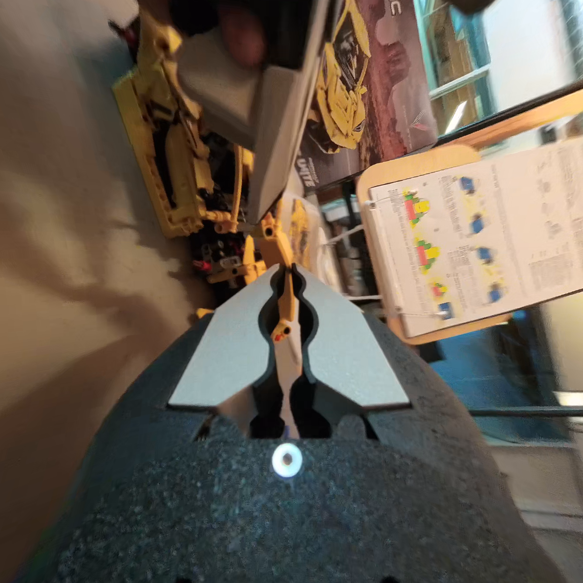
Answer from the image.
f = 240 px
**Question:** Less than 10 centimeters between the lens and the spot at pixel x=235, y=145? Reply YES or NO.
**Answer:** NO

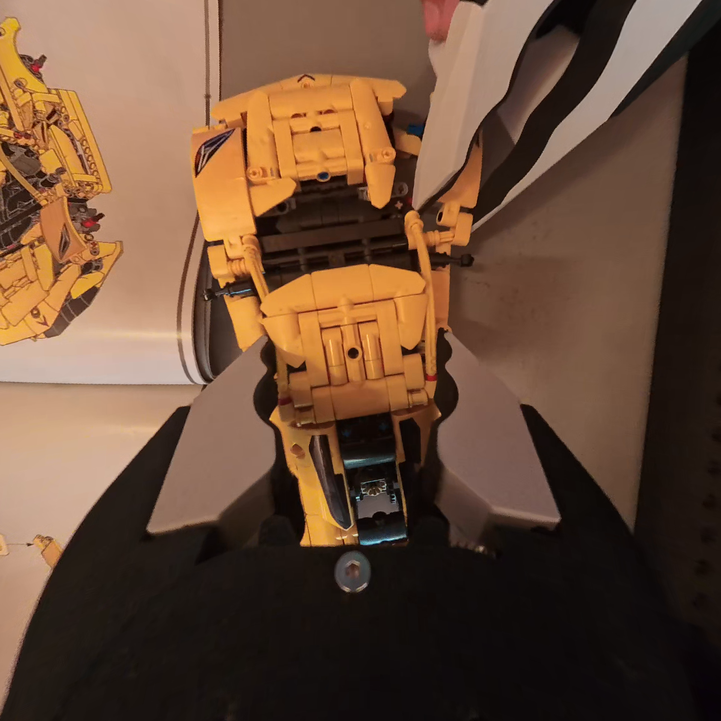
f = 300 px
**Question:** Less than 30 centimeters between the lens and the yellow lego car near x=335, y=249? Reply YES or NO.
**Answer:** YES

